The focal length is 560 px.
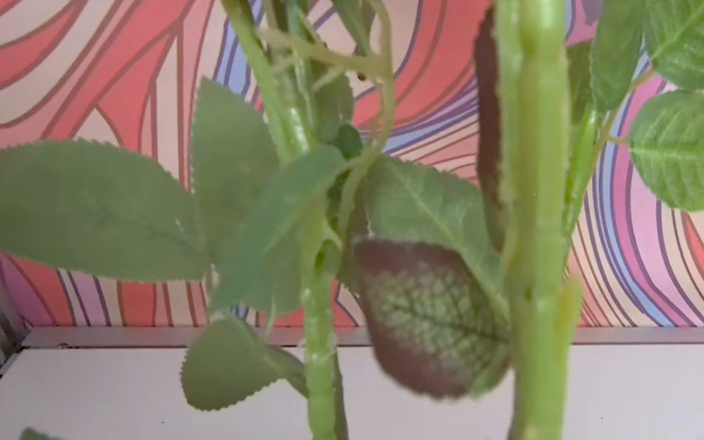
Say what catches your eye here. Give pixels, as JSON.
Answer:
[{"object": "thick green peony stem", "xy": [533, 112]}]

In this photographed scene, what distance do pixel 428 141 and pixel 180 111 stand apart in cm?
19.8

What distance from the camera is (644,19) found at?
0.139 meters

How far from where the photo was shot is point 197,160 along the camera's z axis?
13.7 centimetres

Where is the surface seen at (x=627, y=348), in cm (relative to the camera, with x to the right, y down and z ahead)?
(26.9, 12.0, 50.6)

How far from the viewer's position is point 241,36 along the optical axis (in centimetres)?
12.1

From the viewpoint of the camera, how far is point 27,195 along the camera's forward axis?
184 millimetres

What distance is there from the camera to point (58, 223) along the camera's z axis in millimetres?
184

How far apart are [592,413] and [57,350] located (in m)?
0.479

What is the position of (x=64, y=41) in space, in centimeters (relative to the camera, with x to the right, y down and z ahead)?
(-20.1, -12.6, 48.0)

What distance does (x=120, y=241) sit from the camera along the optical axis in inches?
7.23

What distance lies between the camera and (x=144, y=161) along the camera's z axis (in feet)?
0.599

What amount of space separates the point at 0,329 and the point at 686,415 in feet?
2.042

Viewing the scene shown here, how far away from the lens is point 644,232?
1.587 ft
